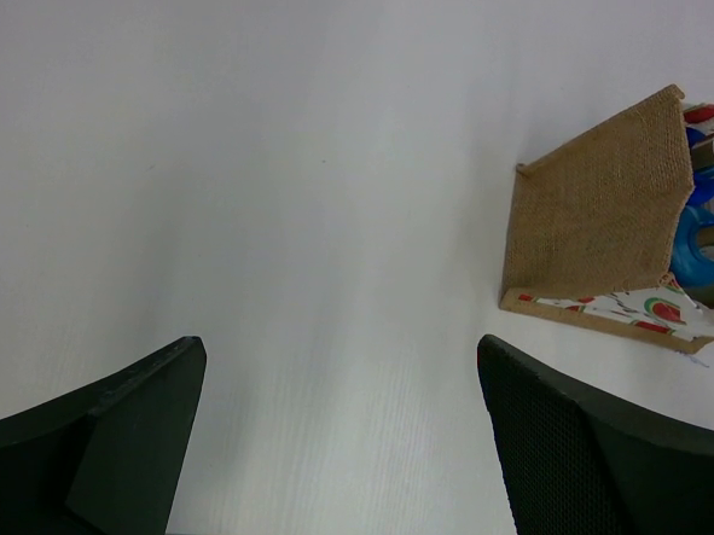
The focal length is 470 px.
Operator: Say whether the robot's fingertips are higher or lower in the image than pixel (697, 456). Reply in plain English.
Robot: In the image, the robot's fingertips appear higher than pixel (697, 456).
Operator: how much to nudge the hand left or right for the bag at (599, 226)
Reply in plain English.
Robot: The side offset from the fingertips to the bag works out to 198 mm to the right.
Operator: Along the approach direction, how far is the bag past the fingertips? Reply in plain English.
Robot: To be level with the bag, the gripper must still advance 183 mm.
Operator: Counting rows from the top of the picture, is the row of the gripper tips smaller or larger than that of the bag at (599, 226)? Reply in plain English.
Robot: The row number is larger for the gripper tips.
